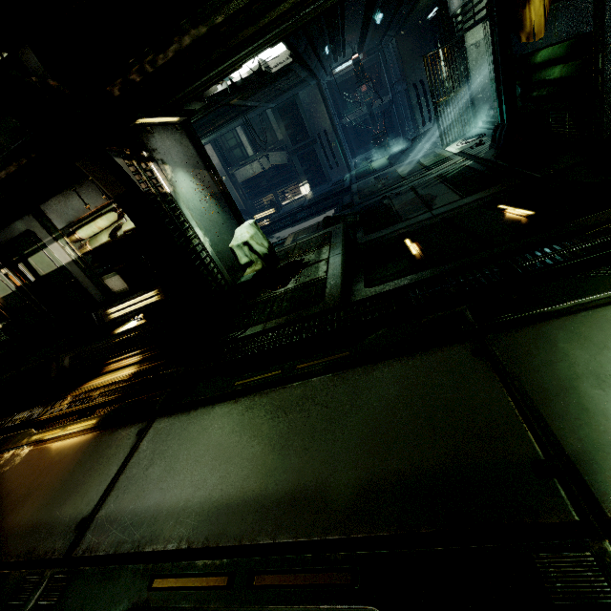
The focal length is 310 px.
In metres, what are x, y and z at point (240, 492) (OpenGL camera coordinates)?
(-0.49, -1.40, -2.29)

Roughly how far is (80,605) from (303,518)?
1642 mm

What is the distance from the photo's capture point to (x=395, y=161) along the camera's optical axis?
1309 cm

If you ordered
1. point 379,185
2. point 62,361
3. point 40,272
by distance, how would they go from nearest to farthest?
point 62,361 → point 40,272 → point 379,185

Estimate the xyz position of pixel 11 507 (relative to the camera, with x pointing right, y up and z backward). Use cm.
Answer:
(-326, -224, -339)

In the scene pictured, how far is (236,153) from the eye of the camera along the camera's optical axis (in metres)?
16.2

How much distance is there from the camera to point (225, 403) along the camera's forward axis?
128 inches

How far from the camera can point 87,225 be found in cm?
663

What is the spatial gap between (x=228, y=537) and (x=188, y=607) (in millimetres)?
374

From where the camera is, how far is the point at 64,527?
9.13ft

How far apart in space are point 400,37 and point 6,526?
18.4 m

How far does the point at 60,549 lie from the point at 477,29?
1569 cm

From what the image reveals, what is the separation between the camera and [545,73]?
260 inches

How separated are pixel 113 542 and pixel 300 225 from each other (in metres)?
12.6

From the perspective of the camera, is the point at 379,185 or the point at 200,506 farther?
the point at 379,185

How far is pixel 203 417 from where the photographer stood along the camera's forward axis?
3.22 metres

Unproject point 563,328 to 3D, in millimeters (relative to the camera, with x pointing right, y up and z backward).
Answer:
(1895, -172, -2242)

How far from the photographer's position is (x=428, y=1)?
9844 millimetres

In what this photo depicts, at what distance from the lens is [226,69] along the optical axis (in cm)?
446

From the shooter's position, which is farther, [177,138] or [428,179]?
[428,179]

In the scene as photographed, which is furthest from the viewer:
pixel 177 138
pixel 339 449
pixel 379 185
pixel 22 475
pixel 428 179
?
pixel 379 185

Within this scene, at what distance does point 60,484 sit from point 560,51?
10.6 m

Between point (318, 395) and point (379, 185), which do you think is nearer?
point (318, 395)
